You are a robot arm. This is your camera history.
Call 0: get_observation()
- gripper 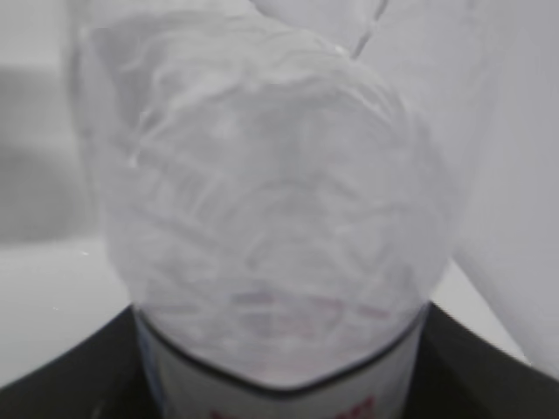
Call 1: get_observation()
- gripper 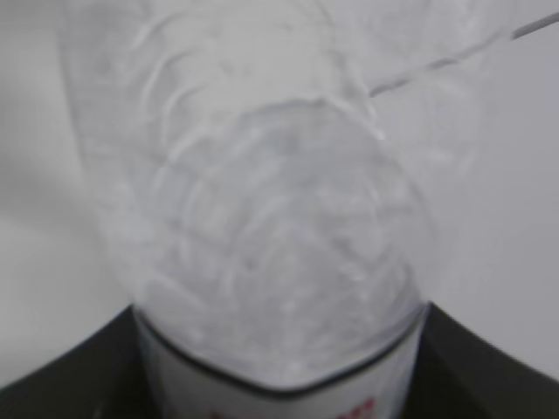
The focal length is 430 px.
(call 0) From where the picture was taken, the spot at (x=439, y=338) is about 78mm away.
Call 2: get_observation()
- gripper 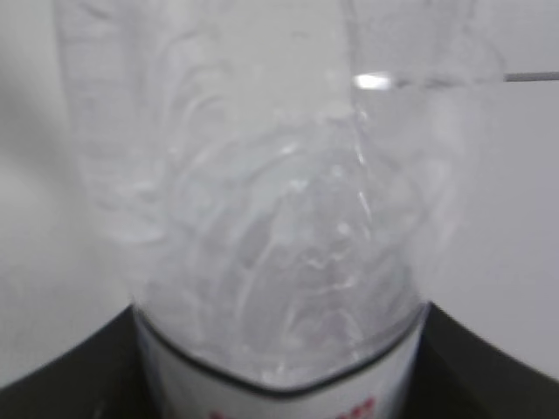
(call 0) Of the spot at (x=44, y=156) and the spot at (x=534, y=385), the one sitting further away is the spot at (x=44, y=156).
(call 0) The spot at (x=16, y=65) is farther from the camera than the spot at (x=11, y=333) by 121mm.
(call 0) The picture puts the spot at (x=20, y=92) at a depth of 294mm.
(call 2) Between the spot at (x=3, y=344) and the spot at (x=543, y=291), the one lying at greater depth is the spot at (x=543, y=291).
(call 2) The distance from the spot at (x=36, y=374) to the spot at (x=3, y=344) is 182mm.
